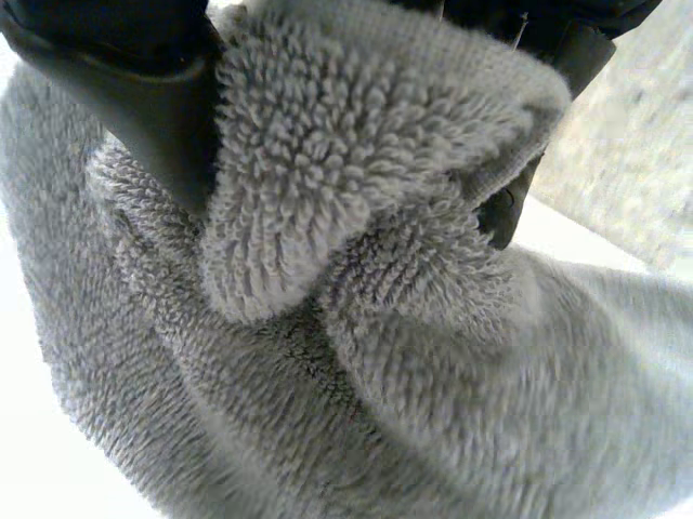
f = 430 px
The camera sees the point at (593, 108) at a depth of 48.5 centimeters.
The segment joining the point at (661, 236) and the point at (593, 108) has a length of 16.2 centimeters.
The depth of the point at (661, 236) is 46.7 centimeters.
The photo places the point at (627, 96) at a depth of 46.2 centimeters.
